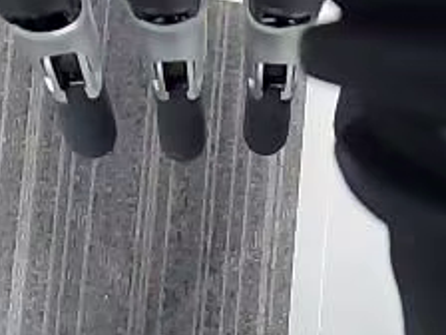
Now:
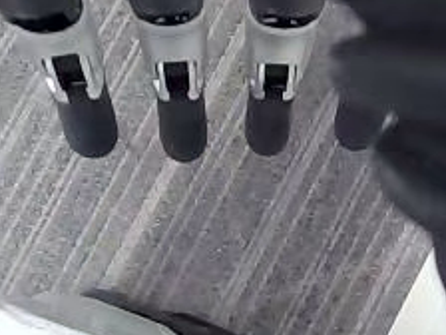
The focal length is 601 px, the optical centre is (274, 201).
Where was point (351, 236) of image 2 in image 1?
[222, 232]
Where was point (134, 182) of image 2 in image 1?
out of view
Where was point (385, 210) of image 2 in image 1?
[243, 196]
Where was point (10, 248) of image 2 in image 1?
out of view
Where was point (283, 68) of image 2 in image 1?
on the gripper
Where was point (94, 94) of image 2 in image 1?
on the gripper
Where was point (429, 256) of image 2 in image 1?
[298, 222]
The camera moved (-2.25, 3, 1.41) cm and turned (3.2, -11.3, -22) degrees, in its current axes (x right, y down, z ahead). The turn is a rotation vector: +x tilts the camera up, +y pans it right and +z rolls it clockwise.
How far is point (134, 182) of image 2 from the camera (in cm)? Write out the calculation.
Same point in image 1: out of view, so can't triangulate
Depth ≈ 53.3 cm
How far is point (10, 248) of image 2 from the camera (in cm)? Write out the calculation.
Same point in image 1: out of view, so can't triangulate
Depth ≈ 52.7 cm
